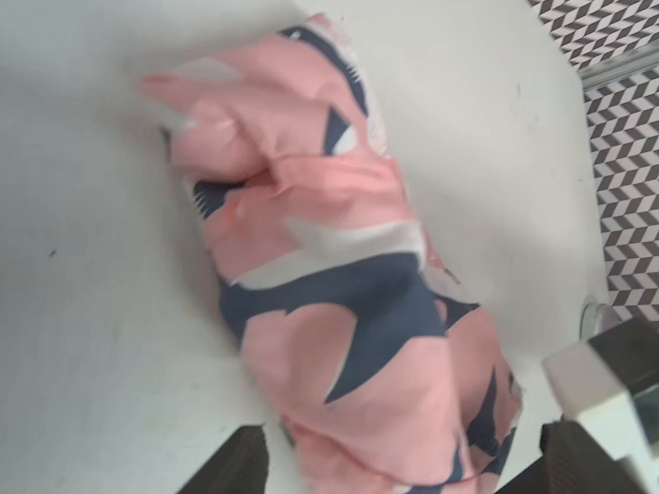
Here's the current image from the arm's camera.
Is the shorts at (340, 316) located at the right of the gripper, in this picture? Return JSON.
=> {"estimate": false}
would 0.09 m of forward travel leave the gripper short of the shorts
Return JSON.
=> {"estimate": false}
